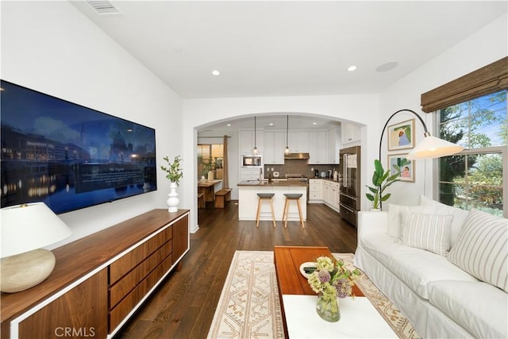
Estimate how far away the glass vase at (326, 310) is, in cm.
111.3
